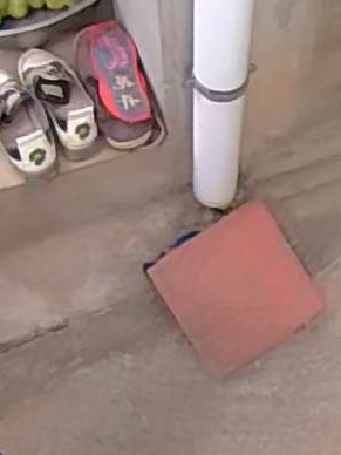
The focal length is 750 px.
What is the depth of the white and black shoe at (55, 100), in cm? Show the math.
Edge pixels: (30, 49), (91, 147)
Physical size parallel to the image plane ≈ 18.5 cm
Apparent size = √((91 − 30)² + (147 − 49)²) = 115 px
Depth = focal length × physical size / apparent size = 750 × 18.5 / 115 = 120.7 cm
